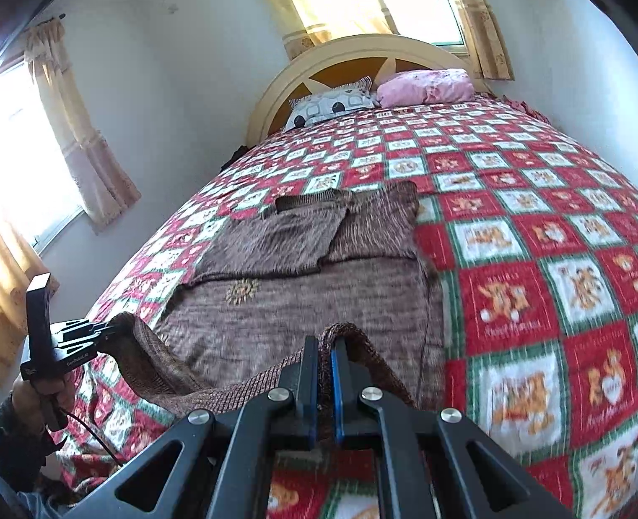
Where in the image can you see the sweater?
(301, 318)

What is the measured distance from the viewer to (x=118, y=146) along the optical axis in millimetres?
1262

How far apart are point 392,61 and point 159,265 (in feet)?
5.799

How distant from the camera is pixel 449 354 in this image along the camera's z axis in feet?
0.581

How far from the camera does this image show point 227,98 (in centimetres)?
174.7

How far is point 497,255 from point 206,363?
13.77 inches

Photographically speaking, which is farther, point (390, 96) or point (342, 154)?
point (390, 96)

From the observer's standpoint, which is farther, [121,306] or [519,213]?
[121,306]

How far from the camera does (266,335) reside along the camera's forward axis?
262 millimetres

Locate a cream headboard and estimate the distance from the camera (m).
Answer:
(360, 58), 1.341 m

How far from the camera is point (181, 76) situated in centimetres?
161.8

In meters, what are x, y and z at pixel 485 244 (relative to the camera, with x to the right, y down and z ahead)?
(0.188, -0.020, 0.248)

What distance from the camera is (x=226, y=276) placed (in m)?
0.385

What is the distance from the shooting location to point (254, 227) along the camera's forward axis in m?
0.475

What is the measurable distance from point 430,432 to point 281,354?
19.5 centimetres

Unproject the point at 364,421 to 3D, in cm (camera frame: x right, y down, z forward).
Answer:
(1.4, 4.8, 6.5)

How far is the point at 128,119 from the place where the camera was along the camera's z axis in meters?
1.307

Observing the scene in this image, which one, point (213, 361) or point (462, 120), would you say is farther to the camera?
point (462, 120)

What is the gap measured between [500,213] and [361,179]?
0.301 metres
